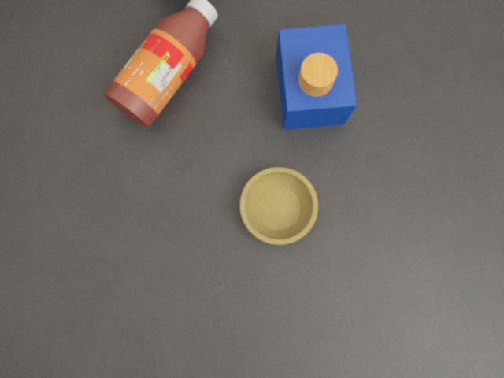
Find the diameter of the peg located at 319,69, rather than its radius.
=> approx. 1.2 inches
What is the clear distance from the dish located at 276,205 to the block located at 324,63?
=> approx. 1.7 inches
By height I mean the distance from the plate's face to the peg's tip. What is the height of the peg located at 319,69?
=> approx. 0.8 inches
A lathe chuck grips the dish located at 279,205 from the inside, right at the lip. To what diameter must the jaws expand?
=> approx. 2.5 inches
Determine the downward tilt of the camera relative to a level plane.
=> approx. 80 deg
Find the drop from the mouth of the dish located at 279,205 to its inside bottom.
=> approx. 0.7 inches
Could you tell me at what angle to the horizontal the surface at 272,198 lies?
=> approx. 0 deg
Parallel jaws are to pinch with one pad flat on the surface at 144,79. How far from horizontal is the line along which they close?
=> approx. 75 deg
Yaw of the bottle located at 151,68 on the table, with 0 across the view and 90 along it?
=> approx. 56 deg
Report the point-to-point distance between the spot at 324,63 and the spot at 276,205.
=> approx. 5.5 inches
